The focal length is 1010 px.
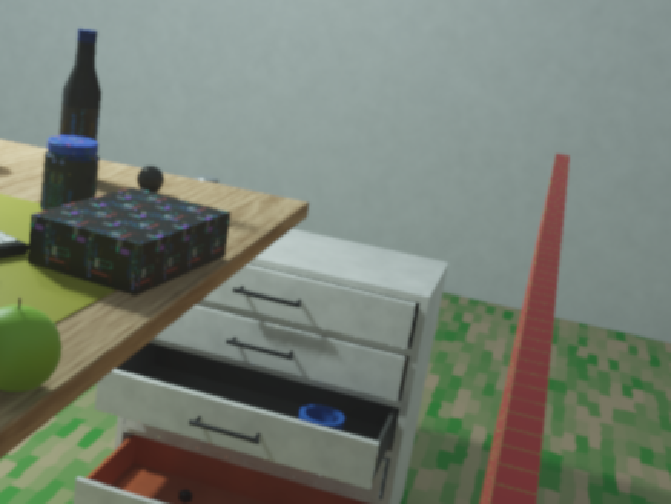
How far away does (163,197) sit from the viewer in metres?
1.267

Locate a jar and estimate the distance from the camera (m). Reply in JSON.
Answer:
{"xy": [69, 171], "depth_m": 1.290}

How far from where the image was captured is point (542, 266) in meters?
0.896

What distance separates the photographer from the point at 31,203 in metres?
1.359

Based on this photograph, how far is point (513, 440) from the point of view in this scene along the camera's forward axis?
0.544 m

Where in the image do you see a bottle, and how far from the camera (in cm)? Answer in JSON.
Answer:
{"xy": [82, 91], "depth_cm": 148.9}
